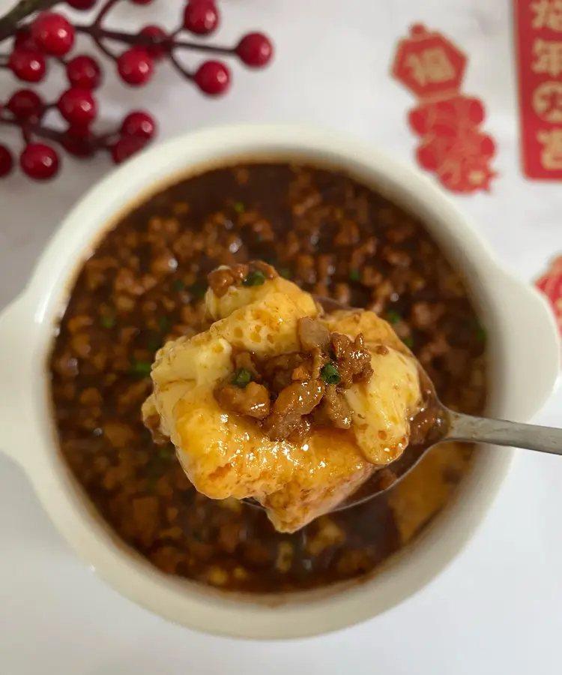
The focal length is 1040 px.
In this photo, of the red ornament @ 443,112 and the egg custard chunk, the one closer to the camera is the egg custard chunk.
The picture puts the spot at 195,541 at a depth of 32 cm.
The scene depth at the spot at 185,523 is 32 cm.
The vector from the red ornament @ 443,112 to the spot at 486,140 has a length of 2 cm.
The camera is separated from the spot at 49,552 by 33 cm.
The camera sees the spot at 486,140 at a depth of 36 cm.
